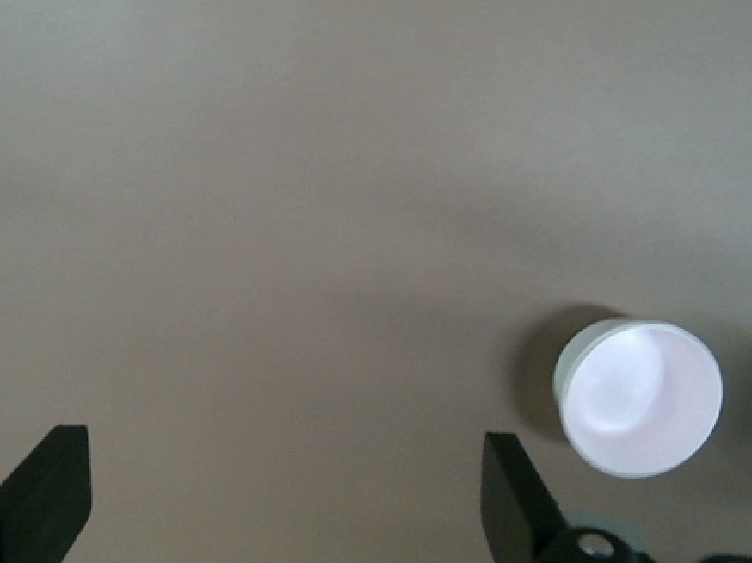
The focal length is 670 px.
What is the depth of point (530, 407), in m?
0.535
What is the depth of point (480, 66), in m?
0.493
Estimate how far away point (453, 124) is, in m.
0.499
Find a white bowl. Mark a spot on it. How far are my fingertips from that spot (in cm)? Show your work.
Where the fingertips would meet: pixel (287, 469), depth: about 16.4 cm
White bowl: pixel (635, 381), depth: about 52.0 cm
Forward = object depth - fingertip depth = 52.0 - 16.4 = 35.6 cm
Right of the fingertips: about 25.1 cm
Down from the fingertips: about 6.6 cm
Distance = sqrt(forward^2 + right^2 + down^2) = sqrt(35.6^2 + 25.1^2 + 6.6^2) = 44.1 cm
